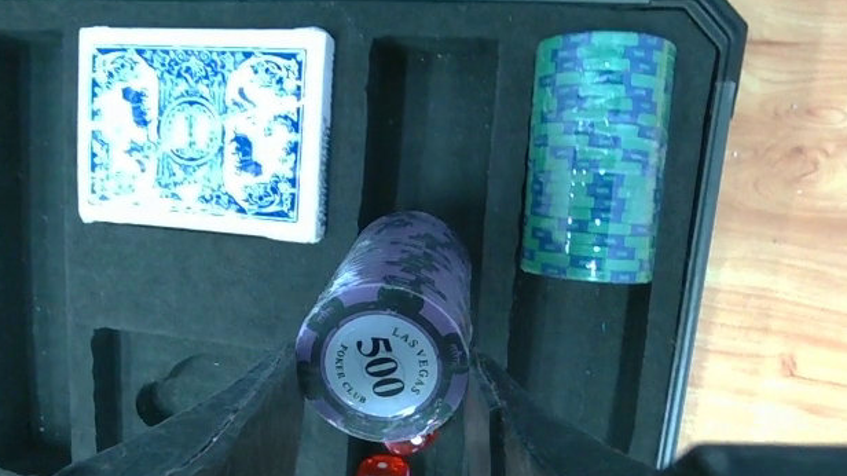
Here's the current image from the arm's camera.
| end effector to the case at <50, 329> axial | 66 millimeters. |
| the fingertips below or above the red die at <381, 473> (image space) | Above. |
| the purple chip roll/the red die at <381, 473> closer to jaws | The purple chip roll. |
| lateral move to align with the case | Left 148 millimeters. |
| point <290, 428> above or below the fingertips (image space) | Below. |
